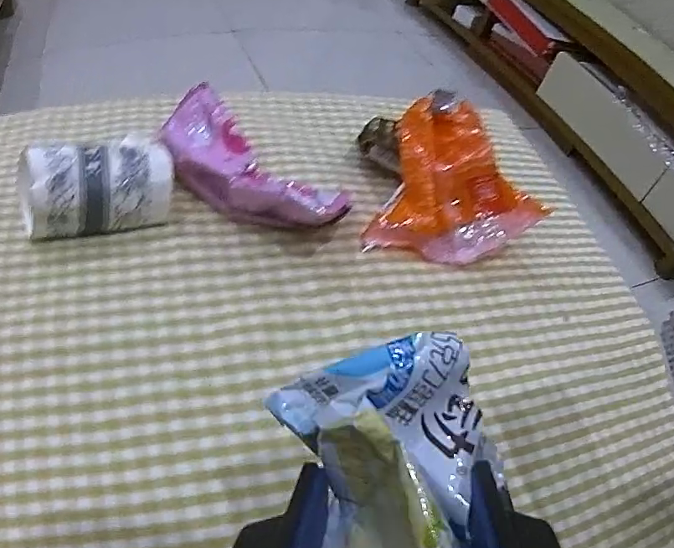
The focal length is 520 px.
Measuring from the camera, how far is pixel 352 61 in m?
1.45

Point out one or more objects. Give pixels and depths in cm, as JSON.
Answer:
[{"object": "crumpled blue-white wrapper", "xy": [396, 493], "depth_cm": 9.6}]

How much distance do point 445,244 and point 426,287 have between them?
0.03 meters

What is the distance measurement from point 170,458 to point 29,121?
287mm

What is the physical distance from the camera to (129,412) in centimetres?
21.5

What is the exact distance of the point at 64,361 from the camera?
8.80 inches

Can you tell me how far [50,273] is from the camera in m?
0.25

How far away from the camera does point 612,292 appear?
13.52 inches

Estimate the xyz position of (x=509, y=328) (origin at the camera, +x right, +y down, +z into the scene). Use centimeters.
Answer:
(10.3, 3.2, 29.6)

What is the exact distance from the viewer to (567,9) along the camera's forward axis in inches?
48.87

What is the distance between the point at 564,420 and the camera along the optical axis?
10.27 inches

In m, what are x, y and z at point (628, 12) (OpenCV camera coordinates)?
(0.951, -0.953, 1.412)

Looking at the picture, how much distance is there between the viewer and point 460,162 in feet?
1.00

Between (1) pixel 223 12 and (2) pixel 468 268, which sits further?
(1) pixel 223 12

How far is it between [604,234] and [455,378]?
1.25m

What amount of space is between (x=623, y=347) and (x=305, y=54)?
4.440 feet

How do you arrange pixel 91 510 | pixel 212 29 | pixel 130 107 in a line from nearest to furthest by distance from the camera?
1. pixel 91 510
2. pixel 130 107
3. pixel 212 29

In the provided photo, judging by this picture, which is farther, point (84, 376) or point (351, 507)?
point (84, 376)
